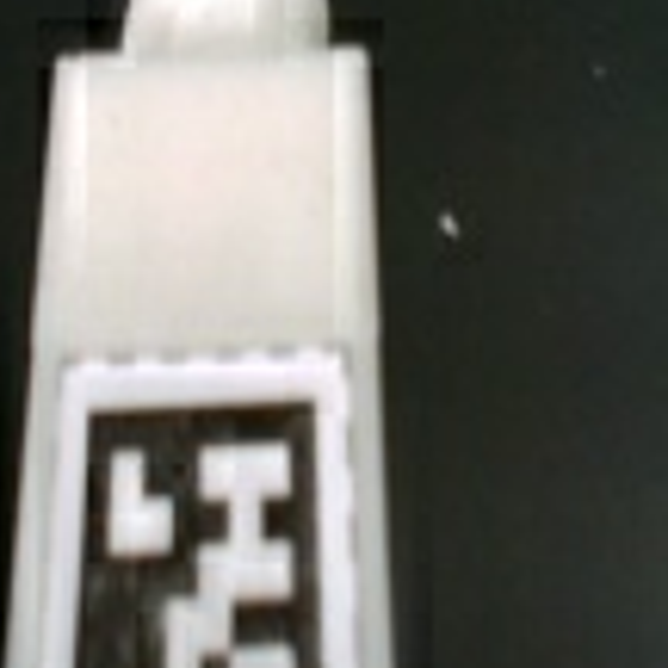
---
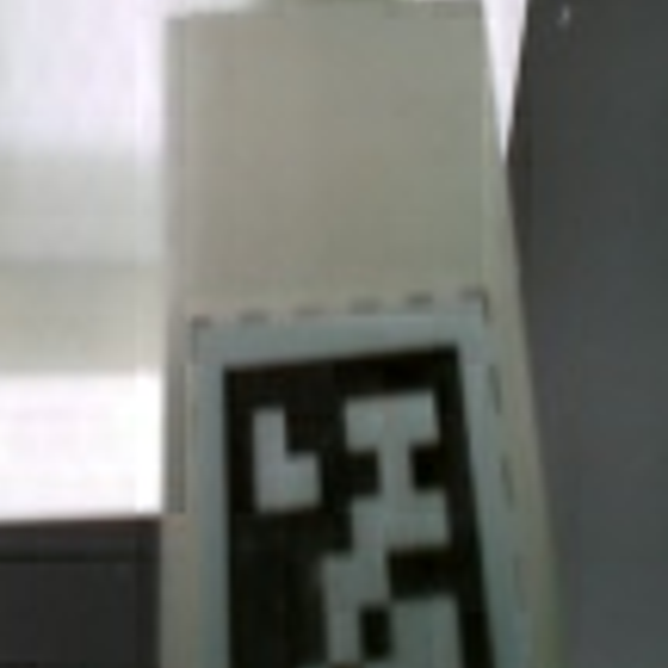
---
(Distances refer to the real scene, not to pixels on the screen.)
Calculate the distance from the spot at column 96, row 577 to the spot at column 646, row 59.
approximately 17.5cm
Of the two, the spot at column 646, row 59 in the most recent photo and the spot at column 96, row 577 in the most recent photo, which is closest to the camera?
the spot at column 646, row 59 in the most recent photo
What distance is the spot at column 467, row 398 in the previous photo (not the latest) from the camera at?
approximately 11.5cm
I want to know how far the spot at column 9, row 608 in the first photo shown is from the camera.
approximately 10.6cm
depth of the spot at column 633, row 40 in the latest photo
approximately 24.9cm
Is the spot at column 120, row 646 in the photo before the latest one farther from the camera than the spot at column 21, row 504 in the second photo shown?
no
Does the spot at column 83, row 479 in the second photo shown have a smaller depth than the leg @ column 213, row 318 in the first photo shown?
no
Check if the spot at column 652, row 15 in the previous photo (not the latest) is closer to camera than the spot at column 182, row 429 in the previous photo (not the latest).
no
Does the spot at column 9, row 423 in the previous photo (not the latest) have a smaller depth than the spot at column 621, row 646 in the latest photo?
yes
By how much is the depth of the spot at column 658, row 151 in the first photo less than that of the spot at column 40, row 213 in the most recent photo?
11.6cm
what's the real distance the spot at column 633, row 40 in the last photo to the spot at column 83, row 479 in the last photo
approximately 15.1cm
